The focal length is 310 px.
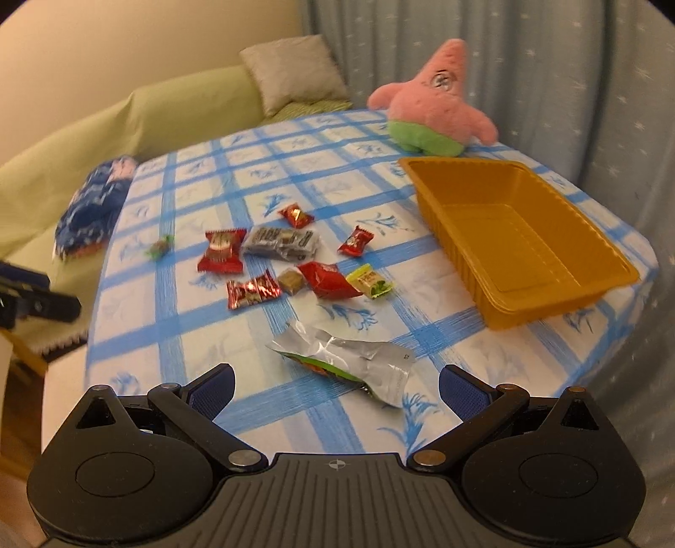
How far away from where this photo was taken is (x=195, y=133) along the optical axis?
125.3 centimetres

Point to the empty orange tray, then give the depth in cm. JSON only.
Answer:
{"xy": [549, 304], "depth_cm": 20.8}

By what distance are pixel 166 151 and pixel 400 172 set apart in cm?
125.7

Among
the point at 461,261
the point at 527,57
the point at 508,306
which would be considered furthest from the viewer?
the point at 527,57

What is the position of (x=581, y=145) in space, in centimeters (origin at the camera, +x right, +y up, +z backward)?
(53.5, 32.0, -47.6)

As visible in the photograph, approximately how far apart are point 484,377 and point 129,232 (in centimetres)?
52.2

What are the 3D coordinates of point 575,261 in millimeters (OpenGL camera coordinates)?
(300, 38, -312)

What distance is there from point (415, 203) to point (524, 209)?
0.170 meters

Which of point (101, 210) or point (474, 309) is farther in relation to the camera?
point (101, 210)

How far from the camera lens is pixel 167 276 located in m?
0.344

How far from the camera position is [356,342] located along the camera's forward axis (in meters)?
0.243

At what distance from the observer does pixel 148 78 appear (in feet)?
3.614

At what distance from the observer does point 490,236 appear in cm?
37.5

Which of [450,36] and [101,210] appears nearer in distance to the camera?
[450,36]

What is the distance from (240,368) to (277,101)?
4.337ft

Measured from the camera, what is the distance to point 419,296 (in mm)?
312

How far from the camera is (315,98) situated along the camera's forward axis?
4.136 feet

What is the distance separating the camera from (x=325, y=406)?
232 mm
